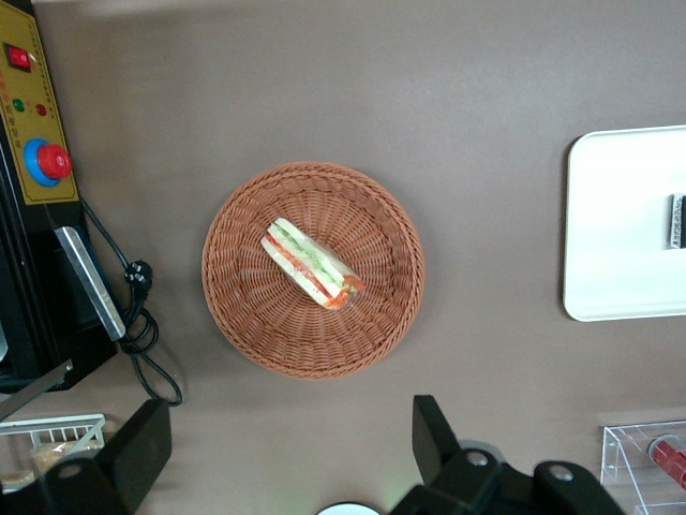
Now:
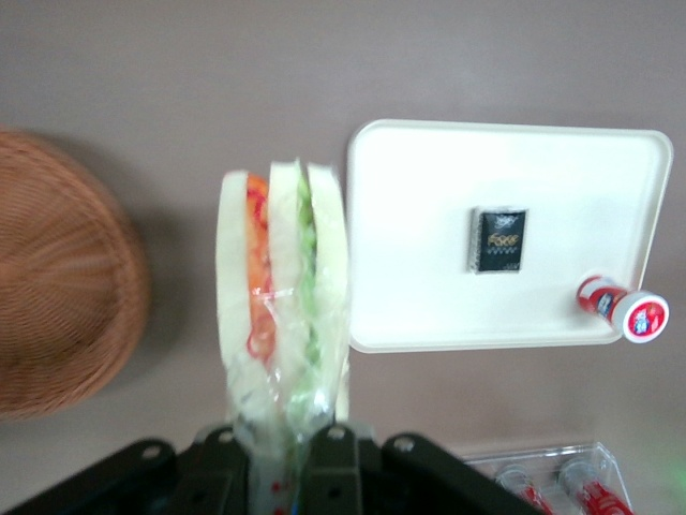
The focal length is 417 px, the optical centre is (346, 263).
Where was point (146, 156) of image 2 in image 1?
[414, 177]
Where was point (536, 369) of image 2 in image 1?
out of view
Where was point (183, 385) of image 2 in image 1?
[432, 355]
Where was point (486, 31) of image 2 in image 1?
[679, 52]
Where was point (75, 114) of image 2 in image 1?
[368, 151]
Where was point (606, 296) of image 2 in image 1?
out of view
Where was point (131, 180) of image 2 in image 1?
[403, 196]
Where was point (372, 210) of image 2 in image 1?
[584, 204]
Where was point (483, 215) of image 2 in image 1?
[682, 199]
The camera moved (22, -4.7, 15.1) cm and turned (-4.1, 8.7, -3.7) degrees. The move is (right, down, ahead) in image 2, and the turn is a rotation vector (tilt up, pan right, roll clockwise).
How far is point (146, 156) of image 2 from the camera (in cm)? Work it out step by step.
In image 1: (414, 177)
Lens distortion: small
With the camera's turn undone = (414, 177) rotated by (4.1, -8.7, 3.7) degrees = (357, 149)
Parallax in x = 357 - 146 = 211 px
Pixels from centre = 357 - 346 = 11 px
Depth = (focal length × move right - pixels from centre × move ahead) / parallax = (417 × 22 - 11 × 15.1) / 211 = (9174 - 166.1) / 211 = 9007.9 / 211 = 42.7 cm
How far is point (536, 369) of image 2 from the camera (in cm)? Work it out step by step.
In image 1: out of view, so can't triangulate
Depth by eye ≈ 54.7 cm
